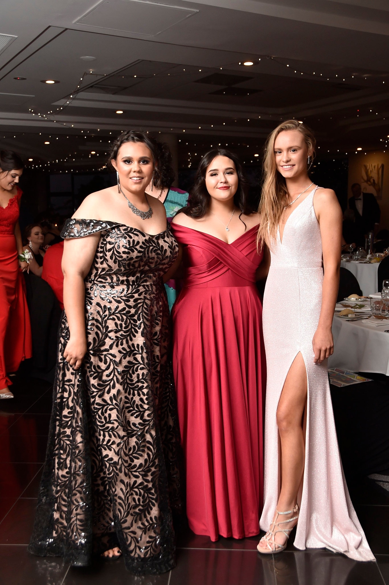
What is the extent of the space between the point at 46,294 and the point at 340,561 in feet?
12.3

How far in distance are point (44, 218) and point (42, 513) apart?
16.1 ft

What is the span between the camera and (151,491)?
7.20ft

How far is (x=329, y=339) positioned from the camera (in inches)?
85.7

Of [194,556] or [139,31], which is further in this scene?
[139,31]

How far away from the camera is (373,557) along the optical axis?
2.24 meters

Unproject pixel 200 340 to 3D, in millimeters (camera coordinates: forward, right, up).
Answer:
(2373, 29, -219)

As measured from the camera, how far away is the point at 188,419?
7.99 feet

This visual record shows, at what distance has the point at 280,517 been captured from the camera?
7.58 feet

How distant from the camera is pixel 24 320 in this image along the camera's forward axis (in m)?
5.05

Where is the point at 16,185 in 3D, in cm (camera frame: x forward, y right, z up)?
(502, -170, 102)

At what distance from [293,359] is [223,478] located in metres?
0.64

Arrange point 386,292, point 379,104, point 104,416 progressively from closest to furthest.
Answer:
point 104,416 < point 386,292 < point 379,104

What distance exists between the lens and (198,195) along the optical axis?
248 centimetres

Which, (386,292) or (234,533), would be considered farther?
(386,292)

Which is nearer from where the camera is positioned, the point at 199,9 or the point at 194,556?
the point at 194,556

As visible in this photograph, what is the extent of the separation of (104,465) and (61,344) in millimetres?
539

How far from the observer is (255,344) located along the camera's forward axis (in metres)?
2.44

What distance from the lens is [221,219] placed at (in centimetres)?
245

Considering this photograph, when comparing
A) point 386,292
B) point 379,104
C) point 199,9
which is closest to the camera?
point 386,292

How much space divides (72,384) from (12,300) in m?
2.97

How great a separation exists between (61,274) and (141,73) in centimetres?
360

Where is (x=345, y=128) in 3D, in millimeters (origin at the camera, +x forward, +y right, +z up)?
(10055, 2880, 3139)
